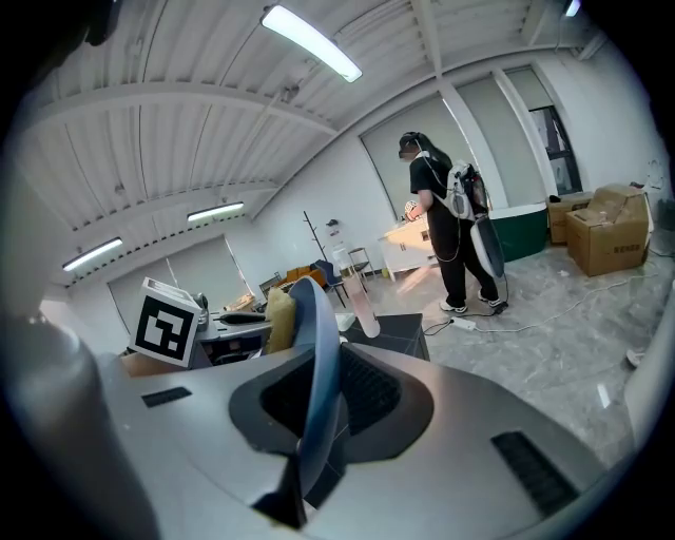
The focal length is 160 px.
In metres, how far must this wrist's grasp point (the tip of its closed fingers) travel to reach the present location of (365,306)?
0.326

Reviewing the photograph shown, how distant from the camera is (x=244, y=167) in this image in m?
2.376

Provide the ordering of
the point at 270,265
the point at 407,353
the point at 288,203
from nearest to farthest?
the point at 407,353 → the point at 288,203 → the point at 270,265

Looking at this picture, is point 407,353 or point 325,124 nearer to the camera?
point 407,353

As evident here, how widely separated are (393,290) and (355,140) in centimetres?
267.7

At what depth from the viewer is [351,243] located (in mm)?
3222

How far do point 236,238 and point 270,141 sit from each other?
3.237 m

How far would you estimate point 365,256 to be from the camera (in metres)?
2.888

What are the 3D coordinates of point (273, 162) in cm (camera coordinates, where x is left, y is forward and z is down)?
(125.4, 272.1, -207.3)

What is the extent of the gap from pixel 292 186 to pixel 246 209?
1866 mm

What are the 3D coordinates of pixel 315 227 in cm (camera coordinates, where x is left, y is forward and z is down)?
(47.9, 354.8, -91.1)

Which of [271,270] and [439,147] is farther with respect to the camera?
[271,270]

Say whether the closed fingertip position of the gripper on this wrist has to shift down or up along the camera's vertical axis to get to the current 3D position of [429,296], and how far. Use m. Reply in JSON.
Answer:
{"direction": "down", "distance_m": 0.292}

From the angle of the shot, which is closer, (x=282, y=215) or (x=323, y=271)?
(x=323, y=271)

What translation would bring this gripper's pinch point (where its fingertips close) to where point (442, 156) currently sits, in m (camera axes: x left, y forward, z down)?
(-0.791, 0.813, -0.878)

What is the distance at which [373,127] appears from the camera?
2.222 m

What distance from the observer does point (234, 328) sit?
177 mm

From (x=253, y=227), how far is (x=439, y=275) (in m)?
5.121

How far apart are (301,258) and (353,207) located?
2015 mm

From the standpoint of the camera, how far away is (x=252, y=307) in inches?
161.12

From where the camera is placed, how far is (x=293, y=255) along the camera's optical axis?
14.108 feet

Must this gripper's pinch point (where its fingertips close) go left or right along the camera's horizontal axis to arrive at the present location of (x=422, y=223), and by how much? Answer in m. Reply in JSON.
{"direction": "right", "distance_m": 1.160}

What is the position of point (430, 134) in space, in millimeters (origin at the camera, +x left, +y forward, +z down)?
(-1469, 1856, -2084)

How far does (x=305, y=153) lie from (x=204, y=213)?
2.311m

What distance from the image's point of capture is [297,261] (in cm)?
429.1

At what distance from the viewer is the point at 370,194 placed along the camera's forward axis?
2.698 m

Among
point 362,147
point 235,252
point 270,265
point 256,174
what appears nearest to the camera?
point 362,147
